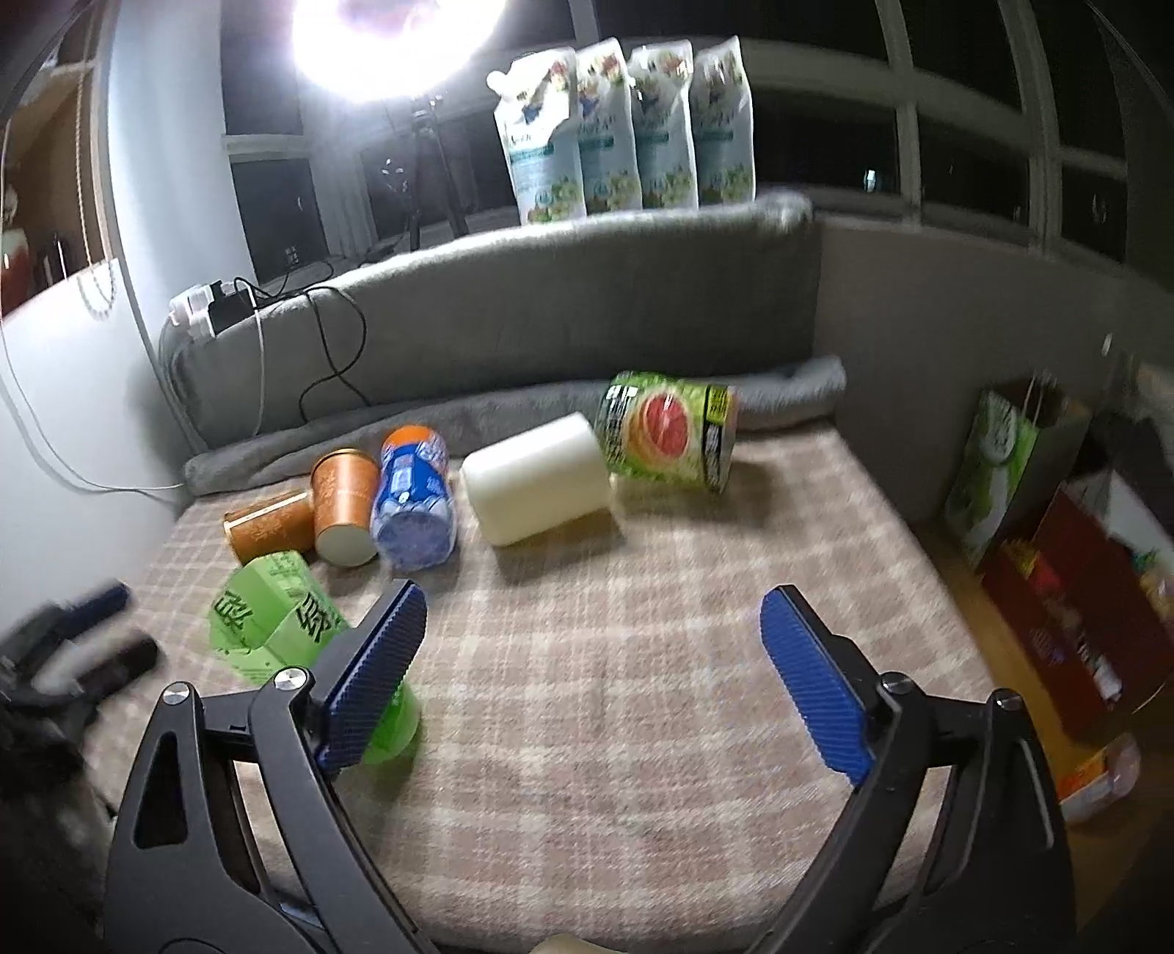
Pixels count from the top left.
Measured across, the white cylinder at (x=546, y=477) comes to 94 mm.
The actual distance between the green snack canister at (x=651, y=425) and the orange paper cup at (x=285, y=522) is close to 310 mm.
